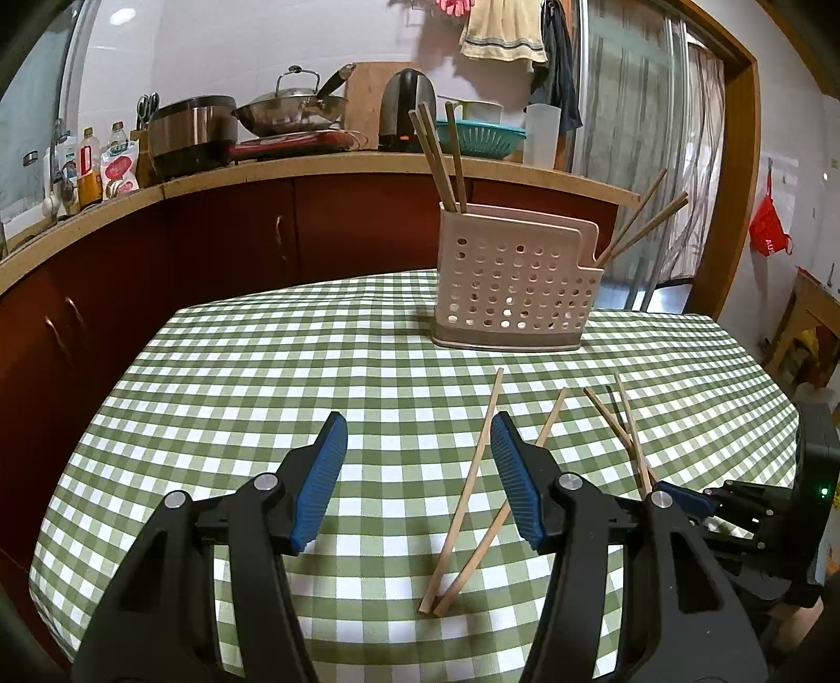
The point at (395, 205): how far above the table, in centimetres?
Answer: 8.3
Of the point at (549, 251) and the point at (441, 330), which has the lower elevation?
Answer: point at (441, 330)
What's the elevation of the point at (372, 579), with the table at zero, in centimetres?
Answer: 0.0
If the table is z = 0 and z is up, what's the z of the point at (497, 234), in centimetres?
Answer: 12.9
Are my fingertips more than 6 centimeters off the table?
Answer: yes
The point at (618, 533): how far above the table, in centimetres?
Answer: 13.0
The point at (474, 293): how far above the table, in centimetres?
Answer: 6.5
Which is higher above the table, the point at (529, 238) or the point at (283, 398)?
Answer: point at (529, 238)
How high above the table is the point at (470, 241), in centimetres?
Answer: 12.0
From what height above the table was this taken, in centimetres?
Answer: 20.2
